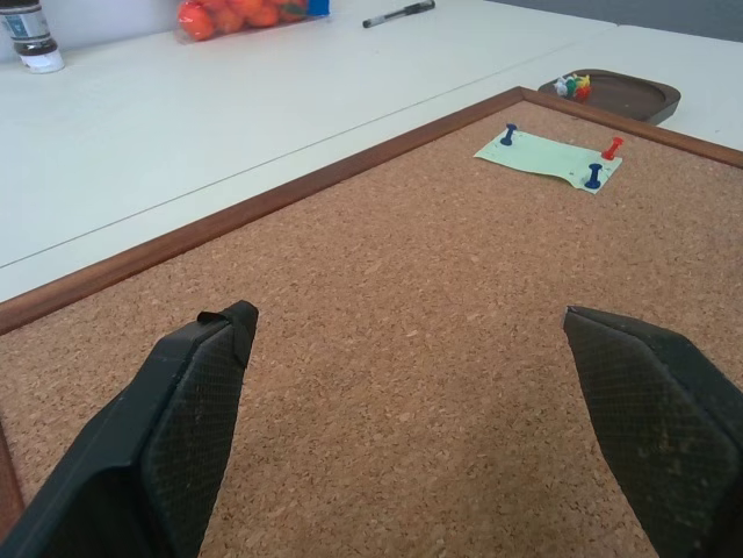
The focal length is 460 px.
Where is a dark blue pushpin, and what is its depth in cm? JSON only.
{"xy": [594, 167], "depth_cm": 24.9}
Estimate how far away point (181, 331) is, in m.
0.08
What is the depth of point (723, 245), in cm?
21.3
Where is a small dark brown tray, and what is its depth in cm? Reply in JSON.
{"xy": [625, 95], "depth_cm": 36.0}
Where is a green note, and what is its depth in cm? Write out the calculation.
Pixel: (532, 154)
Opposite edges: (489, 143), (610, 176)
Span in the image = sqrt((610 - 489)^2 + (176 - 143)^2) = 125 px
Physical span ≈ 7.5 cm
Depth = focal length * physical span / span in the image = 460 * 7.5 / 125 = 27.6 cm
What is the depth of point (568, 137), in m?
0.30
